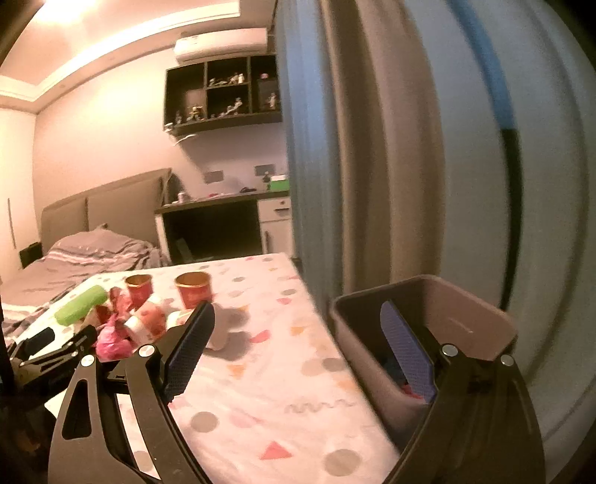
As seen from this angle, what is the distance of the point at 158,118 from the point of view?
1603 mm

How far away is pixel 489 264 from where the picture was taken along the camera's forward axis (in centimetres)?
26.0

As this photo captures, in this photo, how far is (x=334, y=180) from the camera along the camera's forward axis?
607 millimetres

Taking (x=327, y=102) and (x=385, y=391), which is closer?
(x=385, y=391)

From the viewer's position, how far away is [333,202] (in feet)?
2.05

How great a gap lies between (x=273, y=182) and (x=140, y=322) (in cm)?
158.4

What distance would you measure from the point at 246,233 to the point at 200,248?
0.42 metres

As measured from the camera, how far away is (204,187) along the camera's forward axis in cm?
187.9

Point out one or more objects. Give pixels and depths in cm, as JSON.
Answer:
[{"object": "brown bin", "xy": [481, 309], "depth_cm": 27.1}]

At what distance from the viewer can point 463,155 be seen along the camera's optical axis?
27.1cm

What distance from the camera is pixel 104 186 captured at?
1.57 meters

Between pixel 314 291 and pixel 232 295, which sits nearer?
pixel 232 295

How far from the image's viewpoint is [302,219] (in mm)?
1134

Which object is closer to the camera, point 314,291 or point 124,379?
point 124,379

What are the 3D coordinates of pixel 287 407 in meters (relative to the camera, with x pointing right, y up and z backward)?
(-0.011, -0.179, -0.206)

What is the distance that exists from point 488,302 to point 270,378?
34.6cm

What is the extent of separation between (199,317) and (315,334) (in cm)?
26.9

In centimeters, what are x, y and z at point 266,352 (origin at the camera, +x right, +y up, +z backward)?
(-4.4, -15.5, -30.1)
